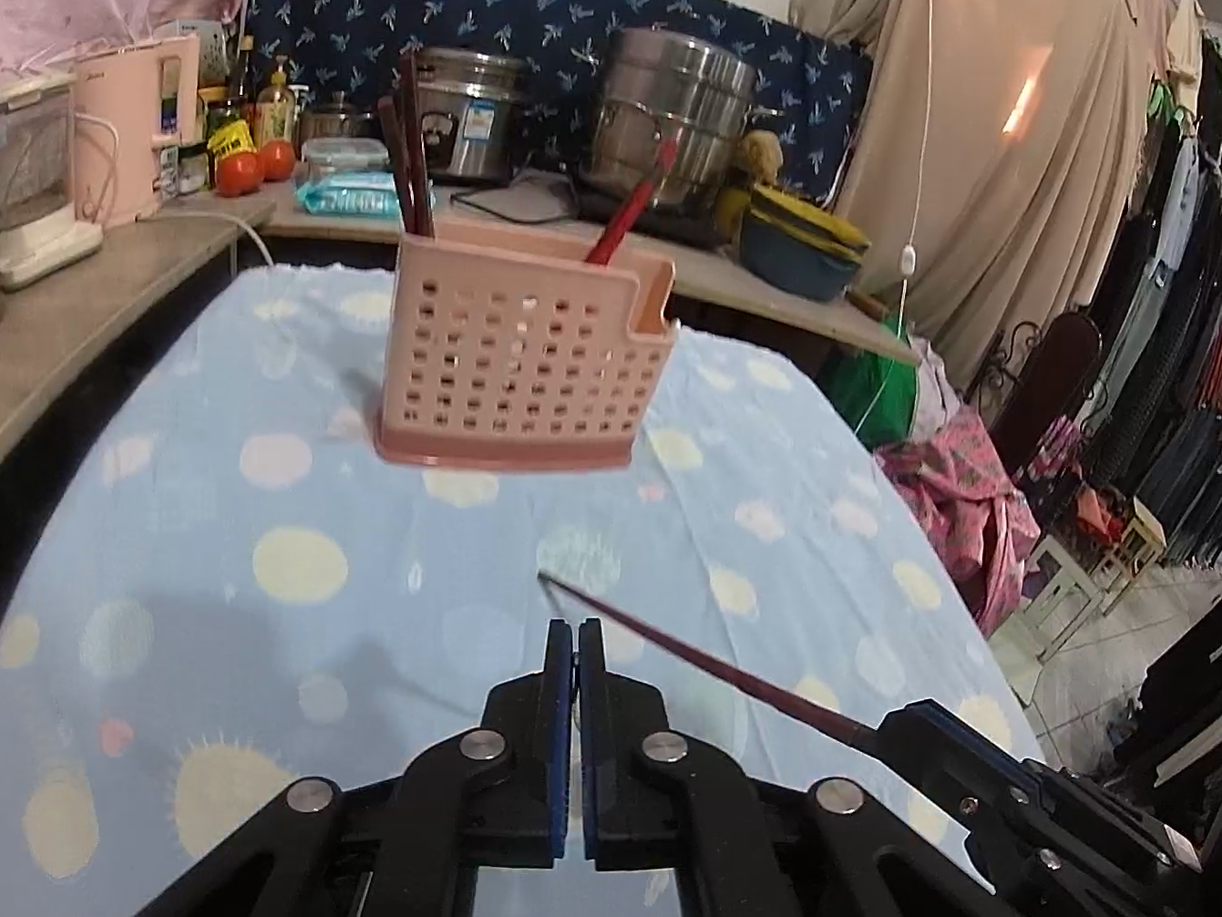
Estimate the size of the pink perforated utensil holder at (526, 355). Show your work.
Physical size ≈ 16.0 cm
Edges: (515, 470), (546, 231)
Size in pixels = √((546 - 515)² + (470 - 231)²) = 241 px
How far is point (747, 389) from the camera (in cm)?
57.5
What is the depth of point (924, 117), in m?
0.873
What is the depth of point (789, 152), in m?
1.027
